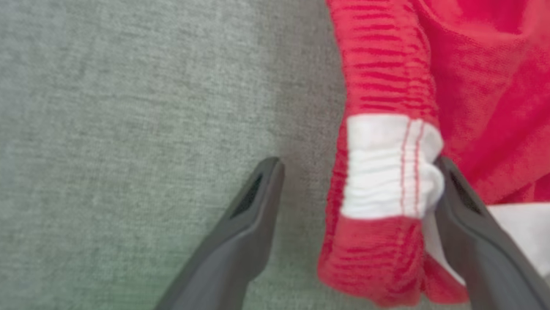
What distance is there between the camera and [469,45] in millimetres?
79

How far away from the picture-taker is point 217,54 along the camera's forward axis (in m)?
0.110

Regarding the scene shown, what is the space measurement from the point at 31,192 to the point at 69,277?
21mm

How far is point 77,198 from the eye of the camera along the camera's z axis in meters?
0.095

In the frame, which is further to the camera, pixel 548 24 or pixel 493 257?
pixel 548 24

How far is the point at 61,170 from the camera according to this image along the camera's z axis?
9.5 centimetres

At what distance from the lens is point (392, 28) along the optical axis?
0.235 feet

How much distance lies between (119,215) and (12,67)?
0.046 m

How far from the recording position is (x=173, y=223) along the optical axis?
9.8 cm

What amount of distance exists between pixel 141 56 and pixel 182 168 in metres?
0.034

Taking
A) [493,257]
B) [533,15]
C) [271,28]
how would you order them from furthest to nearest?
1. [271,28]
2. [533,15]
3. [493,257]

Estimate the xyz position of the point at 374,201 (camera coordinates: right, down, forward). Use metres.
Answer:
(0.020, 0.010, 0.075)

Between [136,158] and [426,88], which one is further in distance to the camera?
[136,158]

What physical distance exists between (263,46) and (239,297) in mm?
72

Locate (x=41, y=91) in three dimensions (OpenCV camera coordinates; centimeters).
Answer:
(-5.8, -1.6, 9.8)

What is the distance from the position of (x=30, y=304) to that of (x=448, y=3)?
12.2 centimetres

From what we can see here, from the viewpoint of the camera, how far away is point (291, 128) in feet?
0.359

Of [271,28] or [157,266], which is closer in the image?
[157,266]

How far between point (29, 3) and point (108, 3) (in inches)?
0.74

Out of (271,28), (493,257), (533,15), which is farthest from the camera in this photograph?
(271,28)

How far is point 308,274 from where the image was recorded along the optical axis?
0.102 meters

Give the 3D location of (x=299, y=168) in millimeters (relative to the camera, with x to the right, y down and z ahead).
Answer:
(7, 4, 107)

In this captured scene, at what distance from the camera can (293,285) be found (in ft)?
0.330
